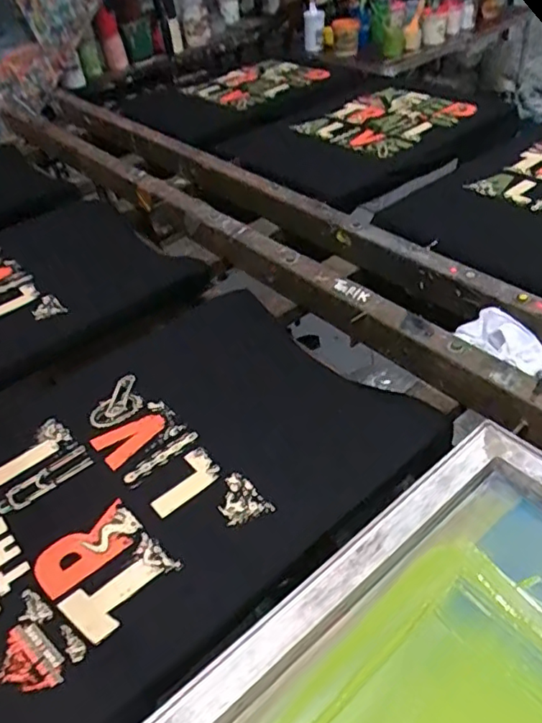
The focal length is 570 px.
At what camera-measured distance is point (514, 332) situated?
2.367ft

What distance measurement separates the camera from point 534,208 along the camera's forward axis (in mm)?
984

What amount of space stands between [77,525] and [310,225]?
669 millimetres

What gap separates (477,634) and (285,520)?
0.649 feet

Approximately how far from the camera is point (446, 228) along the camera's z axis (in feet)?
3.31

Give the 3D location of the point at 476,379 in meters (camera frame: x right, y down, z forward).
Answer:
(0.235, 0.020, 0.657)

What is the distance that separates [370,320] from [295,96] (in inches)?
36.66

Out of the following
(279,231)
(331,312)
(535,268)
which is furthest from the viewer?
(279,231)

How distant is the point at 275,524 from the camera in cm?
57.5

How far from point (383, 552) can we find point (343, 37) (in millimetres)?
2584

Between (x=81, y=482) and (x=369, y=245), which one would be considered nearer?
(x=81, y=482)

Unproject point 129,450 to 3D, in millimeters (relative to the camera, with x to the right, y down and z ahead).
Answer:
(-164, 103, 663)

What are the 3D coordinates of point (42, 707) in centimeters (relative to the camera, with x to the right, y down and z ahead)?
(-18.6, 28.1, 46.7)

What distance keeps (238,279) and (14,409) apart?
448 millimetres

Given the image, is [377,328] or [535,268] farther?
[535,268]

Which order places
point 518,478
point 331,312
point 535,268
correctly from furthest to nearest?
point 535,268, point 331,312, point 518,478

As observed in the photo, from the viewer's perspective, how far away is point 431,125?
126.2cm

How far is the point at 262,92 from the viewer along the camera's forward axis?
60.65 inches

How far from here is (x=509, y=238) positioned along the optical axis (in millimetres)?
981

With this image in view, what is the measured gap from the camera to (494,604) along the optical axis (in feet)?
1.58

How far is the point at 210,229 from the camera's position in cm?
95.9

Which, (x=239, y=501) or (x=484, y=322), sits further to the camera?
(x=484, y=322)

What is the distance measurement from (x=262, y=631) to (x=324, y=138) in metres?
1.09
